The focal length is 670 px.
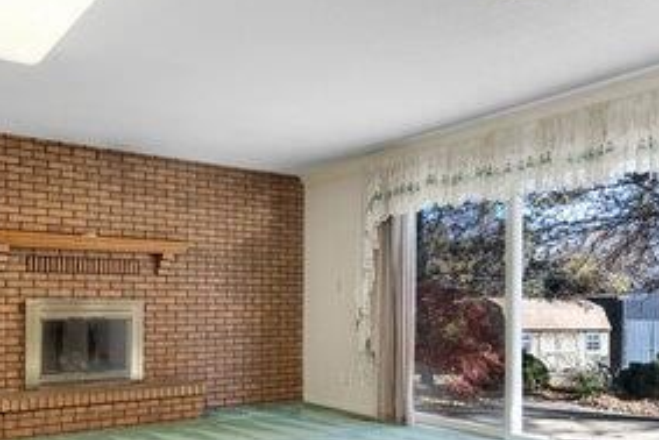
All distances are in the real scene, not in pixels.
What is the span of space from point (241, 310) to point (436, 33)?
3771 mm

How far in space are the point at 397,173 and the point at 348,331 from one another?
159cm

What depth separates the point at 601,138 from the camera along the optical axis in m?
4.29

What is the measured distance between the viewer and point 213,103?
452 centimetres

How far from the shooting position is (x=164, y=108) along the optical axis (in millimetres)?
4611

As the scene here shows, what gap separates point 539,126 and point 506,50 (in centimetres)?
119

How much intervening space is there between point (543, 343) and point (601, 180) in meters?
1.29

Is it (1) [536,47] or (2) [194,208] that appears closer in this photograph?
(1) [536,47]

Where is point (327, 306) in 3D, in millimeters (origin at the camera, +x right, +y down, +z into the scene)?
(-31, 886, 6604)

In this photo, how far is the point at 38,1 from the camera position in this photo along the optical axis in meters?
2.89

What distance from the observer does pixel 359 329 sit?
602cm

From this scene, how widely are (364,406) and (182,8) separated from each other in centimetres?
401

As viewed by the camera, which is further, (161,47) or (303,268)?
(303,268)

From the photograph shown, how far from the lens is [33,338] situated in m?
5.15

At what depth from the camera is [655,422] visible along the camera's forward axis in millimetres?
4471

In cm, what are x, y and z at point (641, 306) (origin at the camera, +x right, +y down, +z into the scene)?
(199, 57, 429)

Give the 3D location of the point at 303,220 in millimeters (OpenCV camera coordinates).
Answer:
(-276, 36, 6985)

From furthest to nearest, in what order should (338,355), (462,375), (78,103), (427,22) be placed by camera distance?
(338,355) → (462,375) → (78,103) → (427,22)

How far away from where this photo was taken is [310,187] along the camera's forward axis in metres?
6.97

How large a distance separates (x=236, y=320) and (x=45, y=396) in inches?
80.1

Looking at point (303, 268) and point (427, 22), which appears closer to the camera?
point (427, 22)

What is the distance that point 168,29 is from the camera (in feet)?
10.9

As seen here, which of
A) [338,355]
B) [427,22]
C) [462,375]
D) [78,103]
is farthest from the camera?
[338,355]
